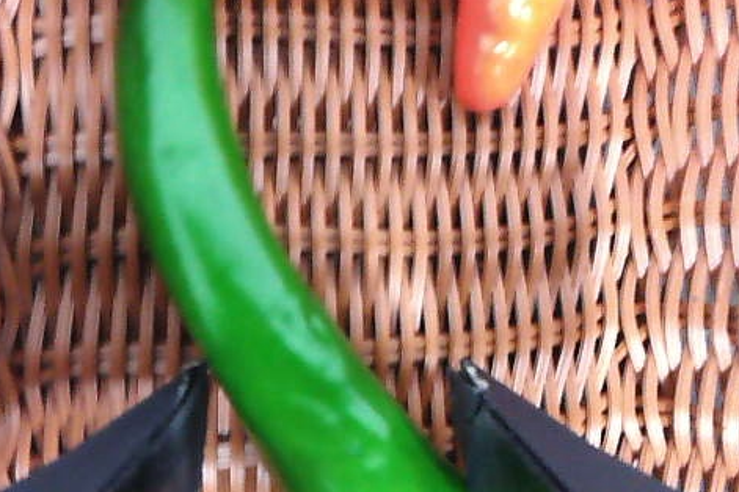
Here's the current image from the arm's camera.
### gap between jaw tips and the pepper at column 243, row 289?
0.025 m

